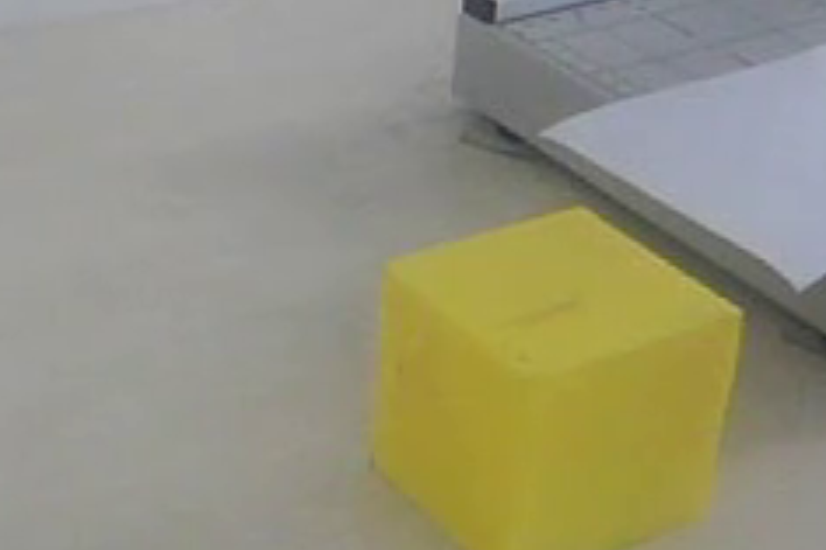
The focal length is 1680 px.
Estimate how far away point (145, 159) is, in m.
0.585
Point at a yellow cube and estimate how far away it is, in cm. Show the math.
Position in the image: (554, 394)
Edge pixels: (372, 446), (744, 336)
Span in pixels = √((744 - 372)² + (446 - 336)²) = 388 px
Physical span ≈ 9.3 cm
Depth = focal length · physical span / span in pixels = 1680 · 9.3 / 388 = 40.3 cm
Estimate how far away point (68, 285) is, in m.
0.518
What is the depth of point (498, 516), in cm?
39.2
